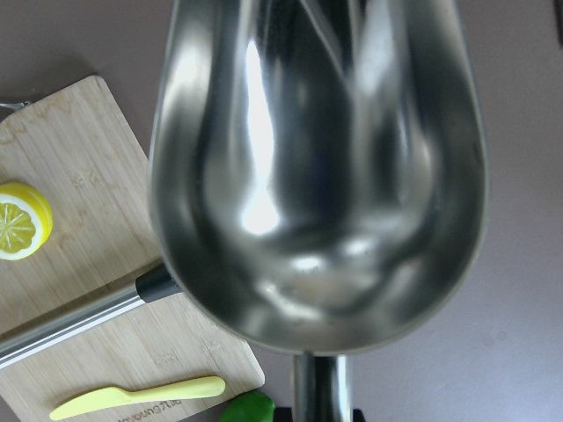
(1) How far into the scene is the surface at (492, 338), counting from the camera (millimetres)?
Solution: 427 mm.
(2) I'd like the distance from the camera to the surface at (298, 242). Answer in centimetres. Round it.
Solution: 15 cm.
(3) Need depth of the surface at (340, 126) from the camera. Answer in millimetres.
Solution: 188 mm.
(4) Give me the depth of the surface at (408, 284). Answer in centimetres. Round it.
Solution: 13 cm.
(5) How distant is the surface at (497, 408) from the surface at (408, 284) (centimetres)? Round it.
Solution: 43 cm.
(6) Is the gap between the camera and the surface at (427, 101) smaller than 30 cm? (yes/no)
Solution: Yes.
